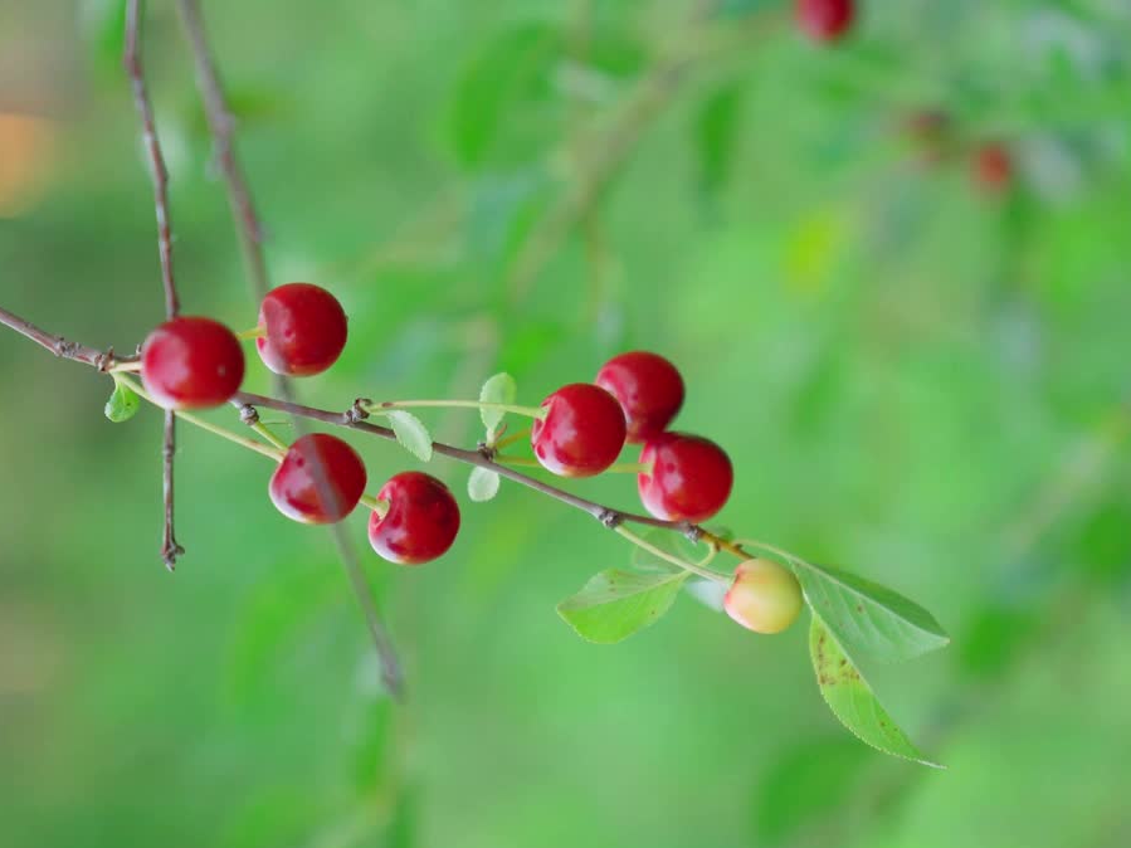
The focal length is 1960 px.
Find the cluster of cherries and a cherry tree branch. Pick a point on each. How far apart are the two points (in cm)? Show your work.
Cluster of cherries: at (422, 497), depth ≈ 36.4 cm
Cherry tree branch: at (492, 466), depth ≈ 34.3 cm
Gap in the image plane ≈ 1.5 cm
Depth gap = 36.4 - 34.3 = 2.1 cm
Total distance = √(gap in the image plane² + depth gap²) = √(1.5² + 2.1²) = 2.6 cm
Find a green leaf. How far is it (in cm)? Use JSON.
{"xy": [869, 614], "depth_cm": 35.0}
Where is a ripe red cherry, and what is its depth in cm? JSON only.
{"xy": [191, 362], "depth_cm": 31.6}
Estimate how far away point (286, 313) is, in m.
0.343
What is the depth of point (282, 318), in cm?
34.3
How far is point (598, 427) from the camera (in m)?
0.355
